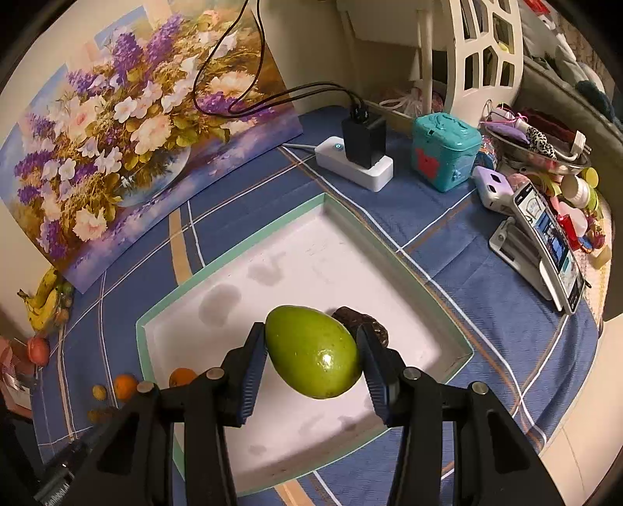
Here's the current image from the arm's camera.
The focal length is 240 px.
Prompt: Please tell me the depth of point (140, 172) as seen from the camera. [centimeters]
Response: The distance between the lens and point (140, 172) is 30.5 centimeters.

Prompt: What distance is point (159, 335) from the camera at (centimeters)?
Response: From the lens, point (159, 335) is about 25.6 centimeters away.

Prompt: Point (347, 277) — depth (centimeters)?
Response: From the viewpoint of this photo, point (347, 277) is 24.4 centimeters away.

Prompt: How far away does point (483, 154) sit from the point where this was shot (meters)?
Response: In this image, the depth of point (483, 154) is roughly 0.265 meters.

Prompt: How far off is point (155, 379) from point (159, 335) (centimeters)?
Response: In the real scene, point (159, 335) and point (155, 379) are separated by 6.2 centimeters, point to point.

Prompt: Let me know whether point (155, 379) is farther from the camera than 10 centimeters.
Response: Yes.

